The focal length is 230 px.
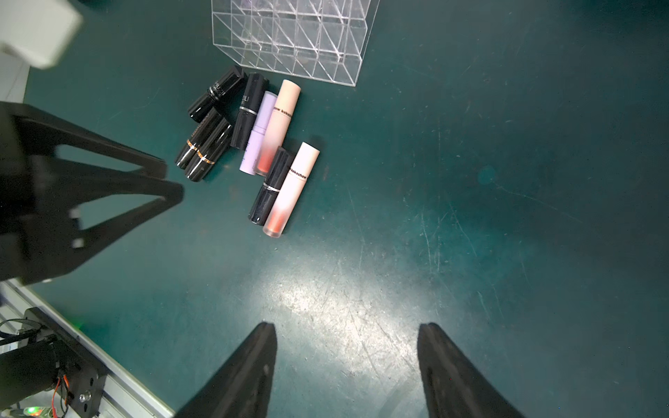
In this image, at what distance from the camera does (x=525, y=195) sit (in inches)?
7.12

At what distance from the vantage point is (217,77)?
0.284 meters

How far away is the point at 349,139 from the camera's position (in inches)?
8.98

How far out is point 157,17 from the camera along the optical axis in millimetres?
324

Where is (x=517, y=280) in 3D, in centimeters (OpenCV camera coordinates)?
(13.5, 5.5, 18.0)

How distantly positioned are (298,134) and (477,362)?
24.7 cm

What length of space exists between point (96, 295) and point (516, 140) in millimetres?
536

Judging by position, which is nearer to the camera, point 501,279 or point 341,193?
point 501,279

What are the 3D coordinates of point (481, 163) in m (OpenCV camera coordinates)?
(0.114, -0.030, 0.191)

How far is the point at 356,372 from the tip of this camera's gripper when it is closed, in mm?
151

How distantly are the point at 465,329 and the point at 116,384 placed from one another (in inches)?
17.15

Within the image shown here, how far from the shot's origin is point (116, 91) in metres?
0.343

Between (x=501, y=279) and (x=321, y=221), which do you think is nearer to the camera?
(x=501, y=279)

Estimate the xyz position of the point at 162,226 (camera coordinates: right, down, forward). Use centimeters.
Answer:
(-22.9, 2.8, 30.0)

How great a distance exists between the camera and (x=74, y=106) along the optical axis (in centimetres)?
37.5

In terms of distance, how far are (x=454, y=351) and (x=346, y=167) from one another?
6.79 inches

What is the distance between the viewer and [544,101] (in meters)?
0.180

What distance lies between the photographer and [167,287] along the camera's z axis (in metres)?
0.292

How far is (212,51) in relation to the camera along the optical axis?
289mm

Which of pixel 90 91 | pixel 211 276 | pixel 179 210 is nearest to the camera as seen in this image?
pixel 211 276

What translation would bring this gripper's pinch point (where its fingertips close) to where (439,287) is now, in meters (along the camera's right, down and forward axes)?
(0.081, 0.015, 0.101)

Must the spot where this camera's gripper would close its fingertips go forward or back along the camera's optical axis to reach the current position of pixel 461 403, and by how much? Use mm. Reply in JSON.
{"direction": "back", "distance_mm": 29}

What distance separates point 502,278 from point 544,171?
8.2cm

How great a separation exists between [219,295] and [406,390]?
21.1 centimetres

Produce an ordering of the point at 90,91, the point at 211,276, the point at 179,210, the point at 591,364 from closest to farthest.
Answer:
the point at 591,364 → the point at 211,276 → the point at 179,210 → the point at 90,91

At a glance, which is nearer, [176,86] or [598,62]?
[598,62]

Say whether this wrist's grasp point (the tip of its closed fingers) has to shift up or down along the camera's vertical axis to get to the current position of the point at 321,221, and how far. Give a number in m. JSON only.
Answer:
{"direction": "up", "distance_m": 0.035}
